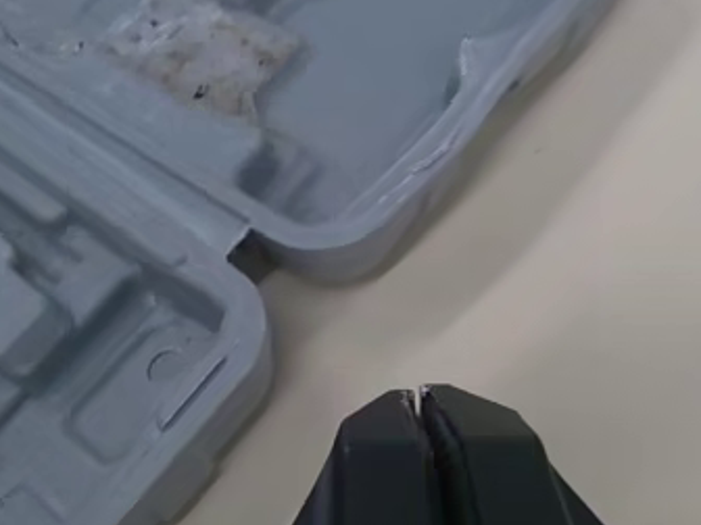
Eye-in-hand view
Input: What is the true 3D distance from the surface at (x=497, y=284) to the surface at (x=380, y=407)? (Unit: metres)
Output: 0.093m
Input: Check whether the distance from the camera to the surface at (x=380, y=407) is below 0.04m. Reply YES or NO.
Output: NO
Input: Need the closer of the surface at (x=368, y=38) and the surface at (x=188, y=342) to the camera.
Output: The surface at (x=188, y=342)
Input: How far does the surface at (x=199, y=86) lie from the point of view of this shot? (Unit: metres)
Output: 0.204m
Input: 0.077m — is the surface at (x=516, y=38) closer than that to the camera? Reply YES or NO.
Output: NO
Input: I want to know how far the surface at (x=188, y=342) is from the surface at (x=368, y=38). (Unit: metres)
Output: 0.092m
